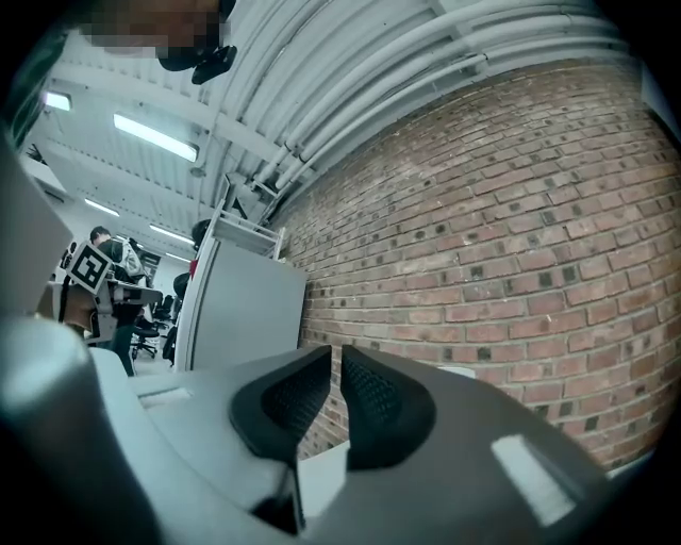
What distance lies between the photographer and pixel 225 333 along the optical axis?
56.3cm

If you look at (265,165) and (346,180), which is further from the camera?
(265,165)

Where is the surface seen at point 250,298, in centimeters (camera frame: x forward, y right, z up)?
(67.4, -39.3, -14.2)

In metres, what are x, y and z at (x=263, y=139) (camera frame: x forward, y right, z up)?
(1.319, -0.759, 1.319)

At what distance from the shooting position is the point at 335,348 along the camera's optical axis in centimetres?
69.4

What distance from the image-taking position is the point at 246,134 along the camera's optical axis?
120.8 centimetres

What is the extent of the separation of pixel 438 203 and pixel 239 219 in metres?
1.338

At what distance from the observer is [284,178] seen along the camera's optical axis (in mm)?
1406

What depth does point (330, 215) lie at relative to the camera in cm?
106.4

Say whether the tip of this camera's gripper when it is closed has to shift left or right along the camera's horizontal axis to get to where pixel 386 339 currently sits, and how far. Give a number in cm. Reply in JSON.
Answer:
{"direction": "right", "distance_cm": 18.9}

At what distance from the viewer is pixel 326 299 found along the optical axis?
846mm

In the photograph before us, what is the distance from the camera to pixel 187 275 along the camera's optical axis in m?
0.865

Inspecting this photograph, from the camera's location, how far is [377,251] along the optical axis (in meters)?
0.695

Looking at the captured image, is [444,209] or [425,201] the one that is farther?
[425,201]

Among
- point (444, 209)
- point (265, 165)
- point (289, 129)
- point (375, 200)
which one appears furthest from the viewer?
point (265, 165)

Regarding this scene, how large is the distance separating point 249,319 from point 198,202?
9.869ft

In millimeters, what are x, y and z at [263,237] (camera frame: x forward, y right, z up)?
(1330, -647, 261)

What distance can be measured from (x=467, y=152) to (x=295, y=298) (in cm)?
107.2

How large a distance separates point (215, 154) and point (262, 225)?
114.3 cm

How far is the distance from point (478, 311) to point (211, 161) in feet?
9.113

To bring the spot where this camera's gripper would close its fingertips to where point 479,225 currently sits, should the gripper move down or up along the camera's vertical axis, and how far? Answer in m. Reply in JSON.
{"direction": "up", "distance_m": 0.191}

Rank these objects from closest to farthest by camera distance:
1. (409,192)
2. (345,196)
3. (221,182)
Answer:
(409,192)
(345,196)
(221,182)

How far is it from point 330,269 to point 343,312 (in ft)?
0.859

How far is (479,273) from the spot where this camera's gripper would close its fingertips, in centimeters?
51.7

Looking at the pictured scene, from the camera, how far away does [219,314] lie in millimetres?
565

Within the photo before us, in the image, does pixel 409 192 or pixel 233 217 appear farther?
pixel 233 217

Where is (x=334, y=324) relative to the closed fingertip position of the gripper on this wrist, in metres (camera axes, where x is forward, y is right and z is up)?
(0.642, -0.004, -0.220)
